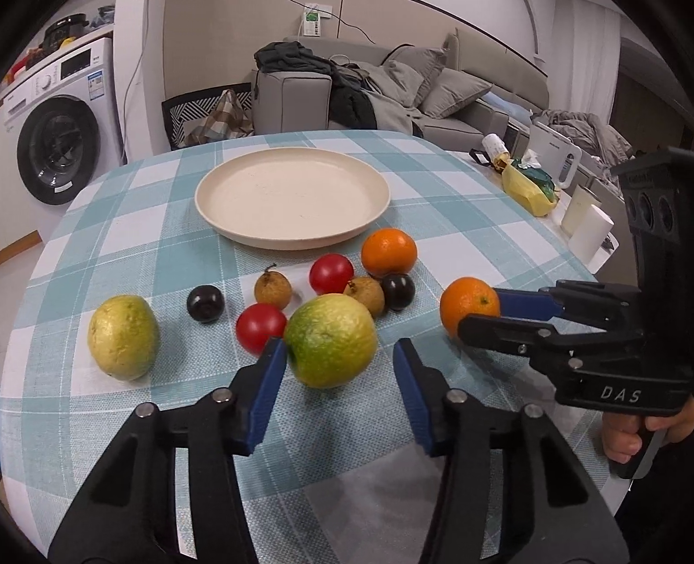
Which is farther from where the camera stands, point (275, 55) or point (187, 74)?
point (187, 74)

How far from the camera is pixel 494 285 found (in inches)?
8.75

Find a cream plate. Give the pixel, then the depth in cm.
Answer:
[293, 199], 26.8 cm

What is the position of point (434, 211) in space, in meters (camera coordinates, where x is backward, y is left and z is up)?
(-0.298, -0.102, 0.082)

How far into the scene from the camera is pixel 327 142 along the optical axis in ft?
1.373

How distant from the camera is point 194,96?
3.436 ft

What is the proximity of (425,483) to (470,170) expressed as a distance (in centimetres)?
48.1

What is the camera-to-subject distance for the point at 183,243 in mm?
211

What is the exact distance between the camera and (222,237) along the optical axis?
0.223m

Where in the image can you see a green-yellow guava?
(330,347)

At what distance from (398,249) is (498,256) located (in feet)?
0.470

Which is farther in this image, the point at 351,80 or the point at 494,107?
the point at 494,107

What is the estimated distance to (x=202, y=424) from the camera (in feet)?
0.199

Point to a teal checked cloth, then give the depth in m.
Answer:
(434,218), 0.286 m

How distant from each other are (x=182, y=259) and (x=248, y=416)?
17.9cm

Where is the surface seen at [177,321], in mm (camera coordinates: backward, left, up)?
(-159, 117, -28)

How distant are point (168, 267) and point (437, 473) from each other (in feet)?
0.796

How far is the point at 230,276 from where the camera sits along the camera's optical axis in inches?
7.61

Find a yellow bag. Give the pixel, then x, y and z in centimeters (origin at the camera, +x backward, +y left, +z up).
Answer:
(528,191), at (-51.7, -43.9, 21.3)

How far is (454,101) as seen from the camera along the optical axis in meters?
1.199

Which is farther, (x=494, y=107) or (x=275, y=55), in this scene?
(x=494, y=107)
